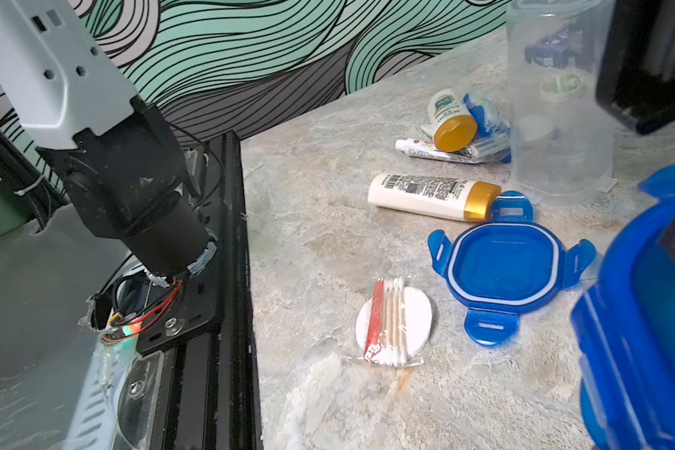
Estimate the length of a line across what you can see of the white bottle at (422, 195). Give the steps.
Real span: about 11.7 cm
Opposite edges: (368, 188), (492, 204)
Span in pixels = sqrt((492 - 368)^2 + (204 - 188)^2) = 125 px
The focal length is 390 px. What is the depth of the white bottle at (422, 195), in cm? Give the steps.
Depth = focal length * real span / span in pixels = 390 * 11.7 / 125 = 36.5 cm
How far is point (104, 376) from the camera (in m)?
0.322
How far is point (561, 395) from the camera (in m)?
0.221
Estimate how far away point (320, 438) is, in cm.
24.0
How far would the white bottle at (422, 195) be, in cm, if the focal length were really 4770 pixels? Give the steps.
Depth = focal length * real span / span in pixels = 4770 * 11.7 / 125 = 446.5 cm
